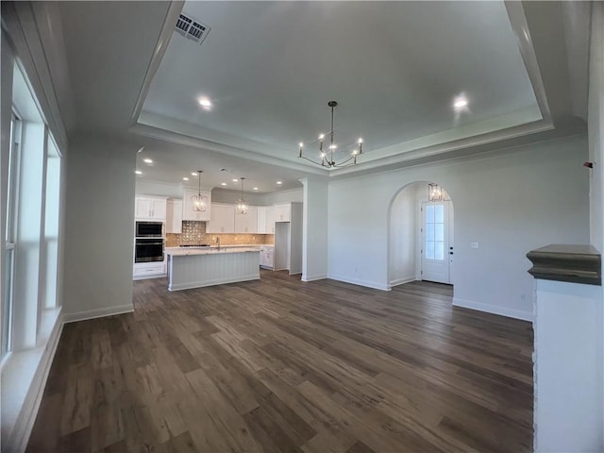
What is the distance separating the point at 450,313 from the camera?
4242mm

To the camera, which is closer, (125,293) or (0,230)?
(0,230)

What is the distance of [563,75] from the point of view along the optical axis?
2.26 meters

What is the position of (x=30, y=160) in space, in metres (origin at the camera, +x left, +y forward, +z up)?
(2.51, 2.31, 0.61)

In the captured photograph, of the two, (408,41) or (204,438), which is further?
(408,41)

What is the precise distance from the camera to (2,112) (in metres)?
1.31

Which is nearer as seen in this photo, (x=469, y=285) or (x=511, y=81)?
(x=511, y=81)

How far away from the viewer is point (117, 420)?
1811 mm

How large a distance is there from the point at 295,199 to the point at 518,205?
20.3 ft

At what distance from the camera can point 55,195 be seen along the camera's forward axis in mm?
3070

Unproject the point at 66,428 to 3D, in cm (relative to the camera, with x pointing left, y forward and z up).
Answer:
(163, 173, -140)

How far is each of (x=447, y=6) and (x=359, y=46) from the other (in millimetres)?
733

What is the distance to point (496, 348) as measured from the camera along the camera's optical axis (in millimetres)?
3006

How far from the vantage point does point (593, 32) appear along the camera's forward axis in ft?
5.25

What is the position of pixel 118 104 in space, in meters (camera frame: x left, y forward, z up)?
(2.06, 2.81, 1.37)

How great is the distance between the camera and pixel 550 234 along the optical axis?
387 centimetres

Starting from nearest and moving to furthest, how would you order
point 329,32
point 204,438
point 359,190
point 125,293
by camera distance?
point 204,438 → point 329,32 → point 125,293 → point 359,190

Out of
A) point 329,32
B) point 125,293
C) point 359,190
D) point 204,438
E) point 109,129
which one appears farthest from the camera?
point 359,190

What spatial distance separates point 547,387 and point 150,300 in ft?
18.2

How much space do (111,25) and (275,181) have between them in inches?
220

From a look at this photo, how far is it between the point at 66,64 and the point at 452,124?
4.85 metres

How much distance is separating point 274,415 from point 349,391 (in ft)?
2.26

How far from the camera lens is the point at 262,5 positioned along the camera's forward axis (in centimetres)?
196
